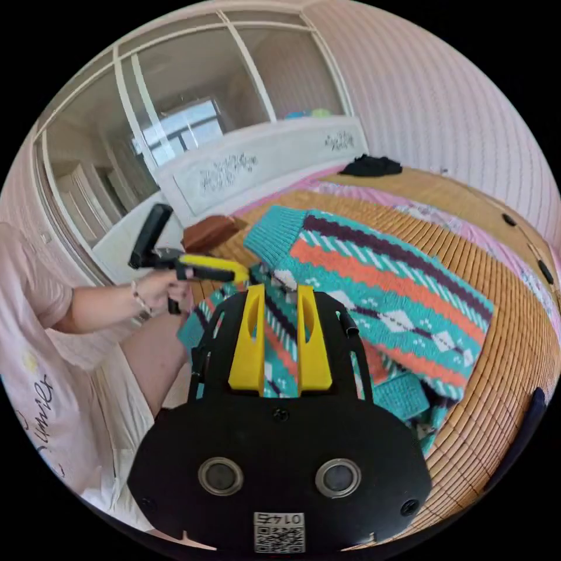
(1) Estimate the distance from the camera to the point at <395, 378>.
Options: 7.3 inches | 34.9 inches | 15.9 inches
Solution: 7.3 inches
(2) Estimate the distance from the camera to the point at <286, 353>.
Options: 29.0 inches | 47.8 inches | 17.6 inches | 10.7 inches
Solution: 10.7 inches
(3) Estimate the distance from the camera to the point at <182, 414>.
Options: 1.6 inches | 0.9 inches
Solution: 1.6 inches
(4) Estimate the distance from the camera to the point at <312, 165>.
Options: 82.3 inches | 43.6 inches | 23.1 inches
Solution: 43.6 inches
